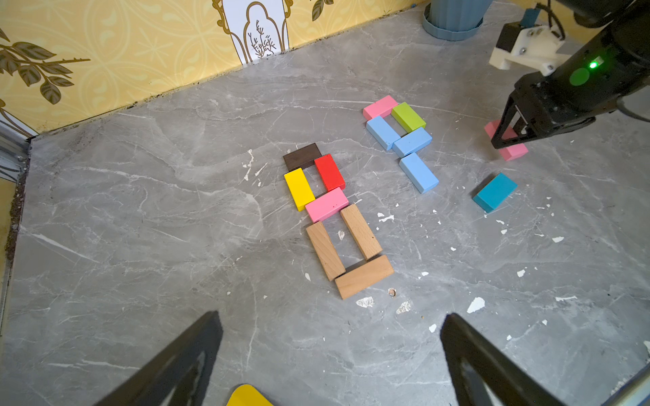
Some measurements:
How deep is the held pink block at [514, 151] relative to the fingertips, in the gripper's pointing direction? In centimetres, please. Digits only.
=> 26.6
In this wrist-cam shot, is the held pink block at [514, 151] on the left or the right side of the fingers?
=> right
